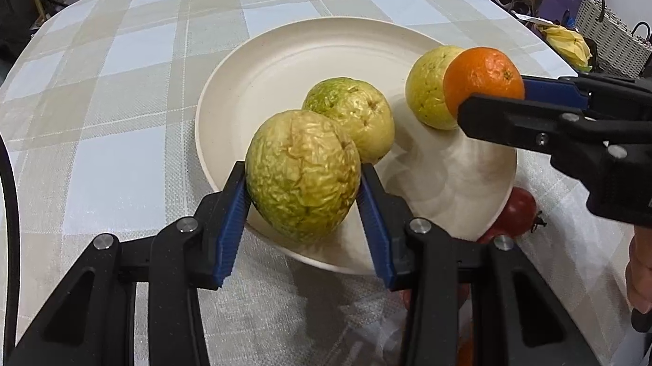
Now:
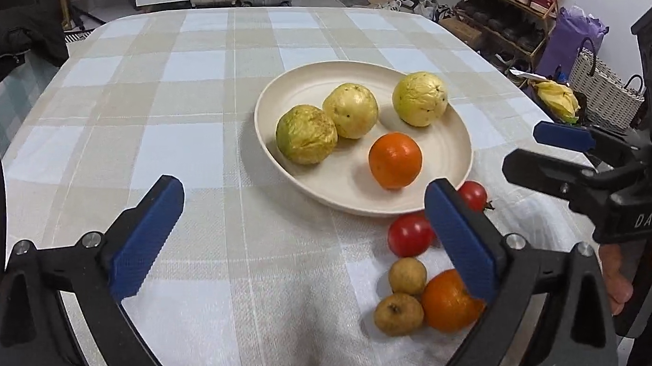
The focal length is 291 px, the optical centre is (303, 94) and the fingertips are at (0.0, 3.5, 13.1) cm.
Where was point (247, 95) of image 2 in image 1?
[198, 80]
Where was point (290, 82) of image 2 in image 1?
[253, 55]
